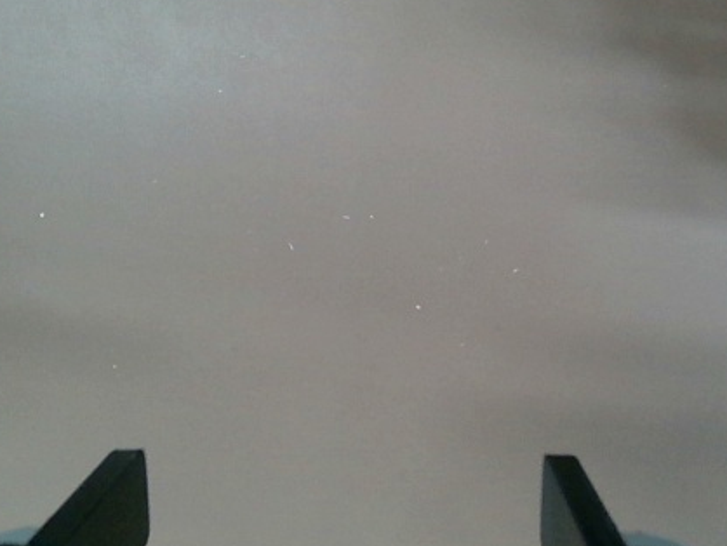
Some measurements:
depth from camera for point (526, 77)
540 millimeters
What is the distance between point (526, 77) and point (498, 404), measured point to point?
282 millimeters
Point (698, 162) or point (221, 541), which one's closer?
point (698, 162)
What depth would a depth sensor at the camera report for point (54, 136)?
580 millimeters
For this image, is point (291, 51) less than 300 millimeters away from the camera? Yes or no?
no
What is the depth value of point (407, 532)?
623 millimeters
